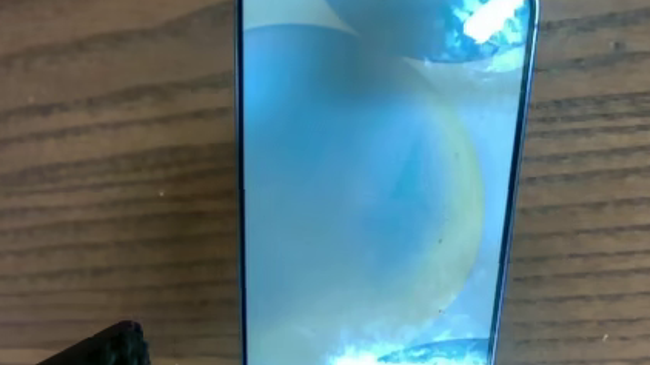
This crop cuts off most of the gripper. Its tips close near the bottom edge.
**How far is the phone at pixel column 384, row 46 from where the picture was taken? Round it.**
approx. 5in

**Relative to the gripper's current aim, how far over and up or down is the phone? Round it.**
0in to the left and 2in up

